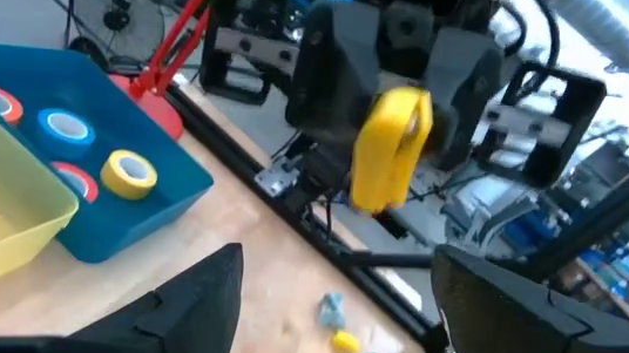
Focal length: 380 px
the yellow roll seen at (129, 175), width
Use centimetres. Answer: Close to 6.0 cm.
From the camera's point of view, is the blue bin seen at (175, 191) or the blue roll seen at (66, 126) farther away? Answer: It would be the blue bin.
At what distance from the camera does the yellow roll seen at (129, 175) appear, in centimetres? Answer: The yellow roll seen at (129, 175) sits about 45.2 cm away.
